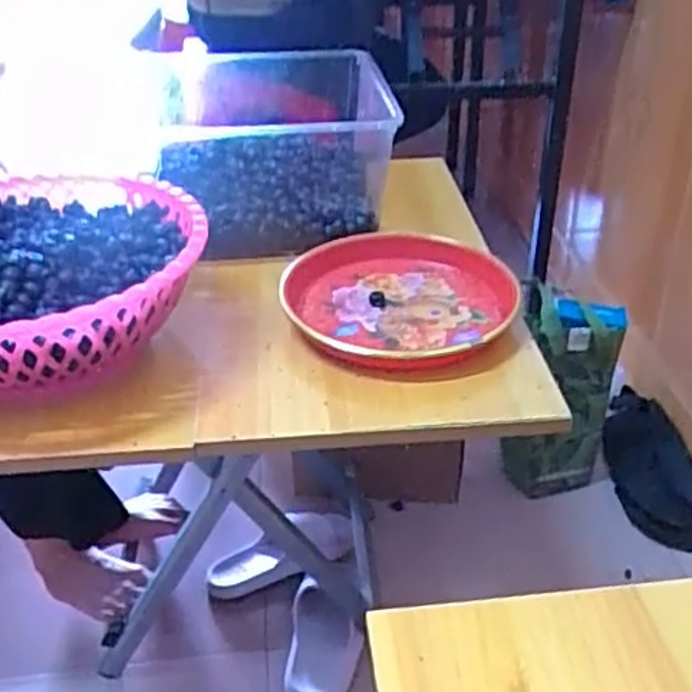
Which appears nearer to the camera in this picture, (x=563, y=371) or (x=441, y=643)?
(x=441, y=643)

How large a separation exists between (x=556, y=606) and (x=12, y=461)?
41.4cm

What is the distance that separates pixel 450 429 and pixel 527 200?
4.888 ft

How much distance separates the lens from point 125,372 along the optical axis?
676 mm

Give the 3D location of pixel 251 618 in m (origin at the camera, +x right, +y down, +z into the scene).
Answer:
(-0.130, 0.376, 1.113)

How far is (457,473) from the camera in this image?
1237 millimetres

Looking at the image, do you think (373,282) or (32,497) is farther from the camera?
(32,497)

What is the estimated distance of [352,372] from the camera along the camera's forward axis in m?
0.705

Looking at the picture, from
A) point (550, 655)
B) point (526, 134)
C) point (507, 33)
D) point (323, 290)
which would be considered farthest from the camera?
point (526, 134)

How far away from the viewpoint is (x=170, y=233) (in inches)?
29.02

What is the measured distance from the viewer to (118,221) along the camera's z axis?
783mm

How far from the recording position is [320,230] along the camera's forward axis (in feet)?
2.908

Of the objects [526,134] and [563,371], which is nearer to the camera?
[563,371]

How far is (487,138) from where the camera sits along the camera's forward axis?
81.35 inches

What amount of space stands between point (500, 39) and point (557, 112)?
0.650ft

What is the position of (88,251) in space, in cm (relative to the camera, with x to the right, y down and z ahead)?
(-21.9, -7.9, 71.4)

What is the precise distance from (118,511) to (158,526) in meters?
0.185

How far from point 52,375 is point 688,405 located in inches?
43.34

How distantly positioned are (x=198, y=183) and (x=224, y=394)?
342mm

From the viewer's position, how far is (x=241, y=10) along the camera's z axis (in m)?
1.858

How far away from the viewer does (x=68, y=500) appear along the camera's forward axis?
933mm

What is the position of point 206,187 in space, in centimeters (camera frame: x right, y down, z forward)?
(-15.8, -17.8, 94.6)

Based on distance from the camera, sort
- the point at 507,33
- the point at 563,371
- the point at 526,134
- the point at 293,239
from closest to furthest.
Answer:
the point at 293,239 < the point at 563,371 < the point at 507,33 < the point at 526,134
